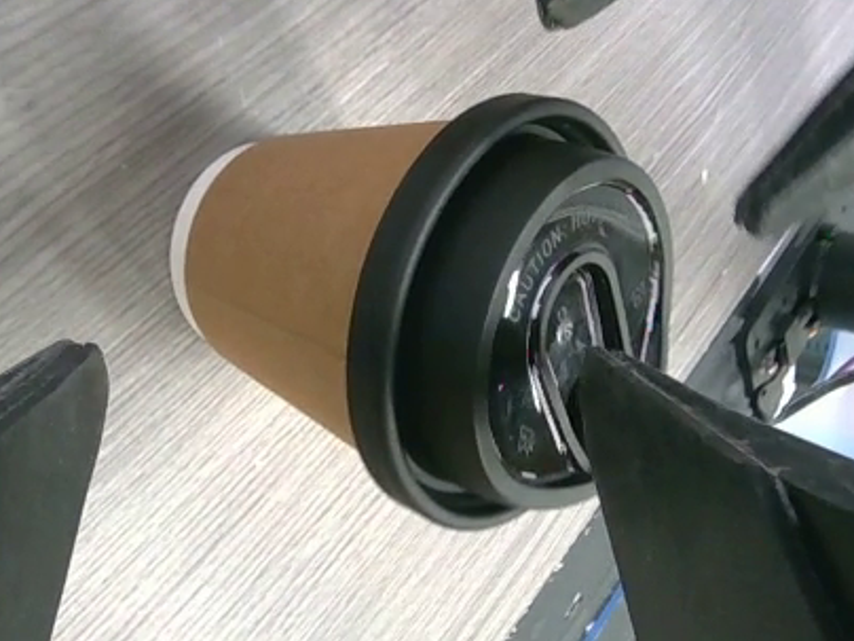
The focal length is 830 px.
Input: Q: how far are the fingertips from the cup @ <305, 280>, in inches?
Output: 0.7
